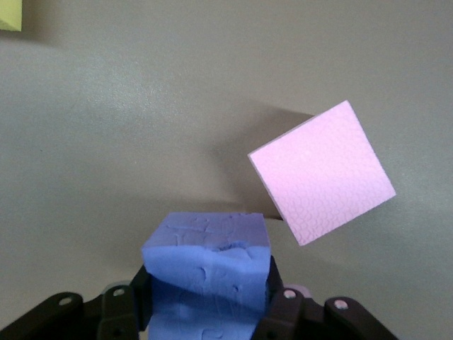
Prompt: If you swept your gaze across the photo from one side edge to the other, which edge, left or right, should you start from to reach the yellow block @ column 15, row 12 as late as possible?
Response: right

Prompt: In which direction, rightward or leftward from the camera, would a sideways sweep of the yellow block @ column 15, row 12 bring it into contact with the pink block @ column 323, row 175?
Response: rightward

